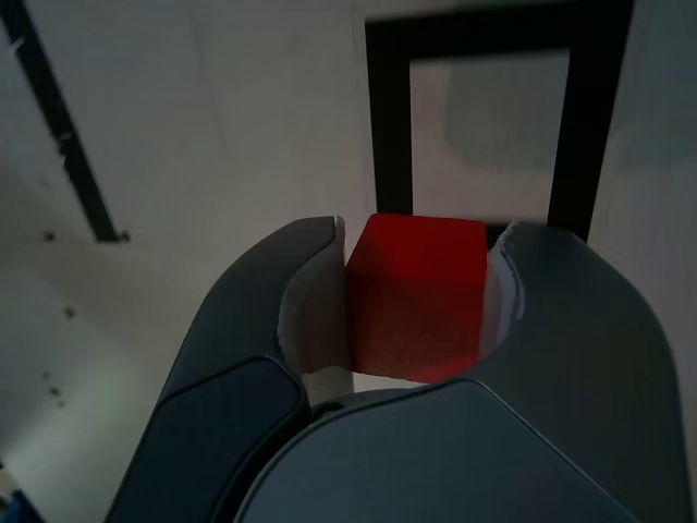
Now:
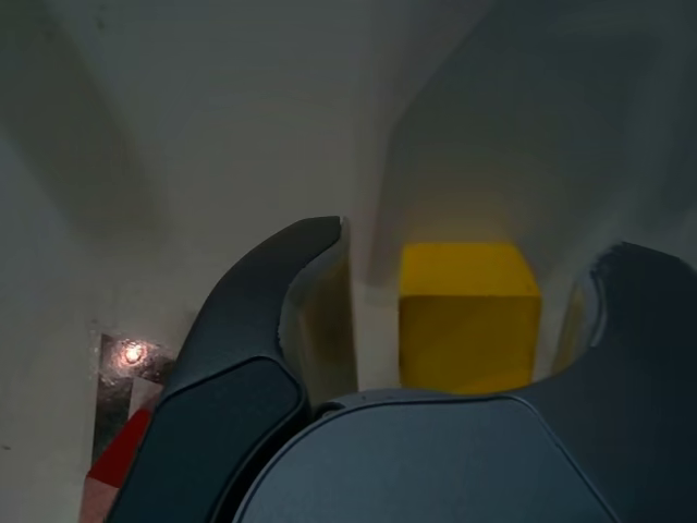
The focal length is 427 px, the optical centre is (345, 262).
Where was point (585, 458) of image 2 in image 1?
on the gripper
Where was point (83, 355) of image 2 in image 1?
[351, 70]
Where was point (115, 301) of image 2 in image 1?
out of view
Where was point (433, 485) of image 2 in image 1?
on the gripper
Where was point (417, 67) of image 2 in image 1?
out of view
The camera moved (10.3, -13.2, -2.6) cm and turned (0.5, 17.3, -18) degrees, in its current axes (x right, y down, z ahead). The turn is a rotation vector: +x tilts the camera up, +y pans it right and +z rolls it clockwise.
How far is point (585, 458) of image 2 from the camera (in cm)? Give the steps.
Same point in image 1: it moves with the camera, so can't triangulate
Depth ~ 5.2 cm
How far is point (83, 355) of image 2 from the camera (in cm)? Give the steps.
Same point in image 1: (351, 70)
Lens distortion: small
Without the rotation = (351, 70) rotated by (-0.5, -17.3, 18) degrees = (282, 62)
Parallax in y = 62 - 355 = -293 px
Pixels from centre = 62 - 262 = -200 px
Depth = (focal length * move down - pixels from centre * move ahead) / parallax = (427 * (-13.2) - (-200) * (-2.6)) / (-293) = (-5636.4 - 520) / (-293) = -6156.4 / (-293) = 21.0 cm
